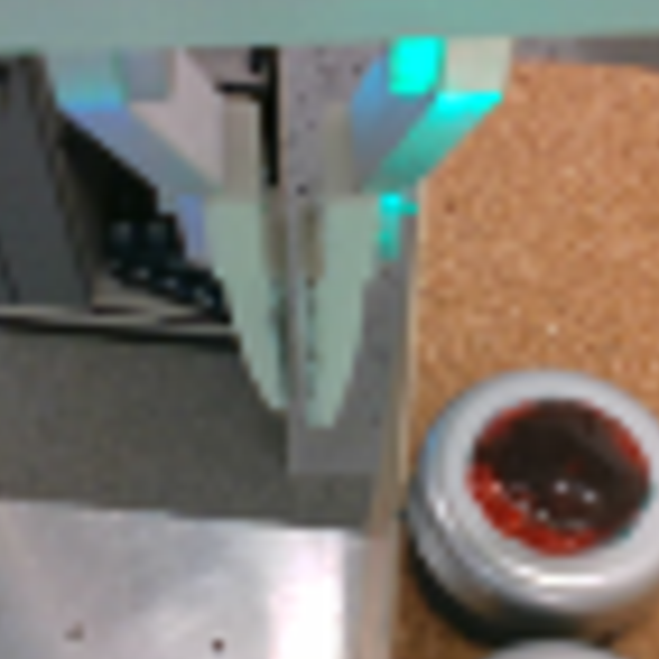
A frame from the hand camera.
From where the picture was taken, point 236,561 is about 0.731 m away.
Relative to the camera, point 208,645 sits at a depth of 0.692 m.
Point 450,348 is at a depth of 0.308 m.
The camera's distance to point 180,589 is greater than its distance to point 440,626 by 0.466 m.
